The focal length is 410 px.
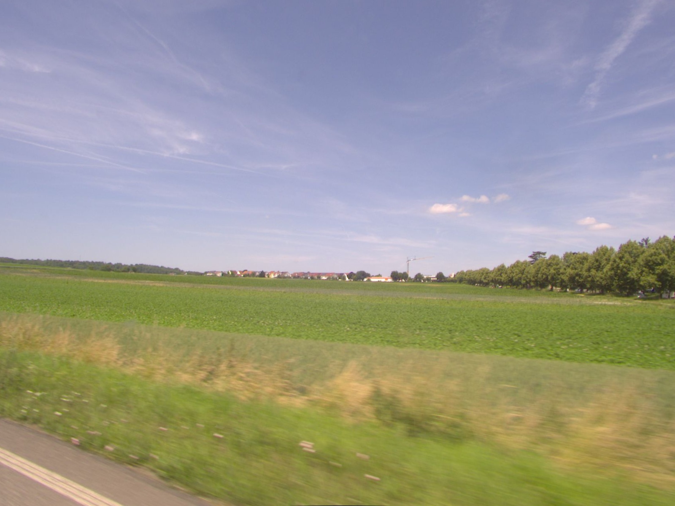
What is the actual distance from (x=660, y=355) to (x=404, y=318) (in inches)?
653

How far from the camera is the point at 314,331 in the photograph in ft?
72.6

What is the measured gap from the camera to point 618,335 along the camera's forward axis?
24870mm

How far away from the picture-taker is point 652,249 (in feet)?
255

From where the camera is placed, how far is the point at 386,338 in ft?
67.8

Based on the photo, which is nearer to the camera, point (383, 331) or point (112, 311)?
point (383, 331)

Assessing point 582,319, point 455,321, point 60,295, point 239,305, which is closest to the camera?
point 455,321

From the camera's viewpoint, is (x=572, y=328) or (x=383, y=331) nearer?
(x=383, y=331)

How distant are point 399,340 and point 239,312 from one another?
17438mm

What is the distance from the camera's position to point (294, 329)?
2294cm

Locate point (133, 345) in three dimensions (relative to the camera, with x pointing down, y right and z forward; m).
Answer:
(3.08, -7.07, 14.31)

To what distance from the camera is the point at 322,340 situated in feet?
64.9

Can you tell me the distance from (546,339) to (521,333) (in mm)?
1479

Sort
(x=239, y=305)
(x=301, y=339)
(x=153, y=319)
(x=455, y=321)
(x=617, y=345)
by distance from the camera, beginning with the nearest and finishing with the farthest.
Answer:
(x=301, y=339)
(x=617, y=345)
(x=153, y=319)
(x=455, y=321)
(x=239, y=305)

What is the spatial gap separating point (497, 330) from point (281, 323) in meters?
13.6

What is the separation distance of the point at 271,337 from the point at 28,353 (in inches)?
488

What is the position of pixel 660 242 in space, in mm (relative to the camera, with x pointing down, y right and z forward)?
(-1826, 60210, 77272)

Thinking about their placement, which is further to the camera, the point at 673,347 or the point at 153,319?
the point at 153,319

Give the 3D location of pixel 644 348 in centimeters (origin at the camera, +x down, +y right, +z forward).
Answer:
(442, 1485, 1994)

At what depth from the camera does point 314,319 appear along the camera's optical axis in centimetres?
2902

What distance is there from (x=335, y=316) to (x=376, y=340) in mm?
12253

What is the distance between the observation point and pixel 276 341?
16.9 m

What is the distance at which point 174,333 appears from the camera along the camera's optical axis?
18.2m
